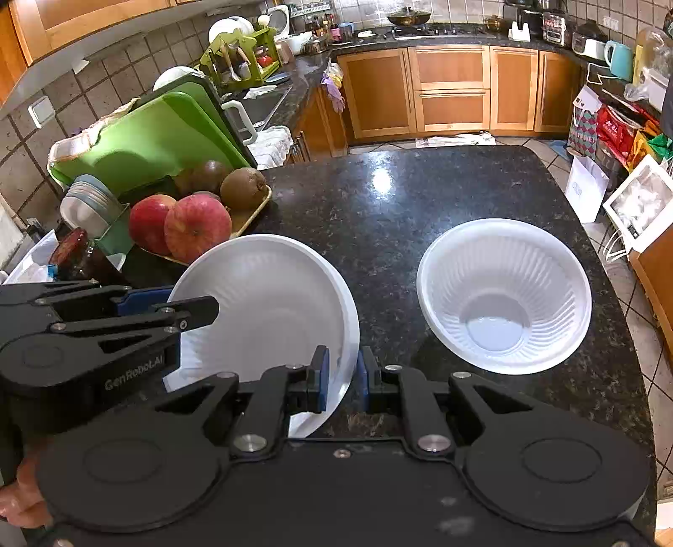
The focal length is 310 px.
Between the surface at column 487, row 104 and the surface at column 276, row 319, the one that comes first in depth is the surface at column 276, row 319.
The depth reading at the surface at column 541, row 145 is 205.5 centimeters.
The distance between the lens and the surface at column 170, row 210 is 31.0 centimeters.
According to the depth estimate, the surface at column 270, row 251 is 18.3 centimeters from the camera.
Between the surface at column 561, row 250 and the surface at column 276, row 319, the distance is 21.7 centimeters.
